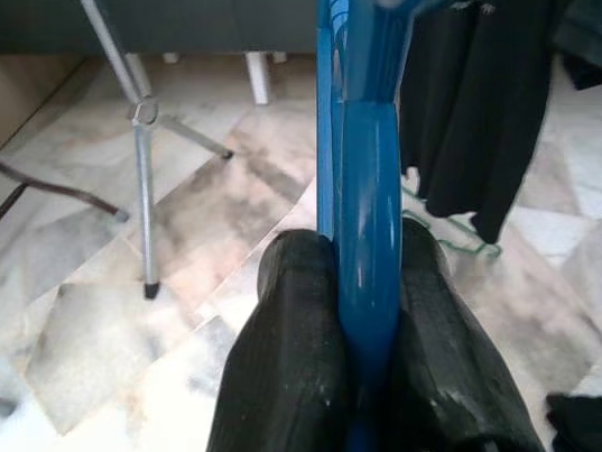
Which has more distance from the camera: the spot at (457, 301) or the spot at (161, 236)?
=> the spot at (161, 236)
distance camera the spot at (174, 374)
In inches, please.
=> 32.9 in
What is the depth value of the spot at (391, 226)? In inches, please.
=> 2.5 in
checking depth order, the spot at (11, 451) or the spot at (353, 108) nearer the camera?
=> the spot at (353, 108)
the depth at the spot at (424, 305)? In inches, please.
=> 2.5 in
